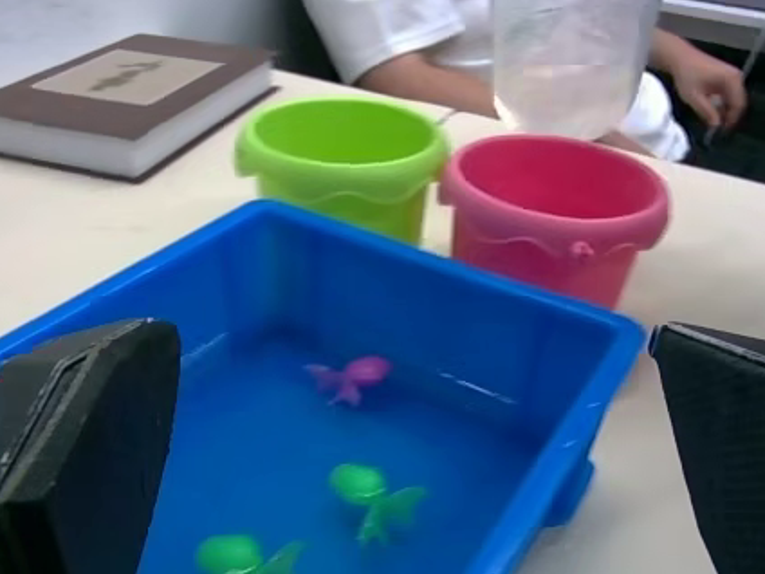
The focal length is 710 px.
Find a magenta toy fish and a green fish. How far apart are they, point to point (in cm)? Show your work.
Magenta toy fish: at (365, 372), depth ≈ 34.0 cm
Green fish: at (361, 486), depth ≈ 27.6 cm
Difference in the image plane ≈ 4.5 cm
Depth difference = 34.0 − 27.6 = 6.4 cm
Distance = √(difference in the image plane² + depth difference²) = √(4.5² + 6.4²) = 7.8 cm
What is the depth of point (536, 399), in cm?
30.3
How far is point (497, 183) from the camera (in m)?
0.399
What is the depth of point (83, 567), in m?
0.065
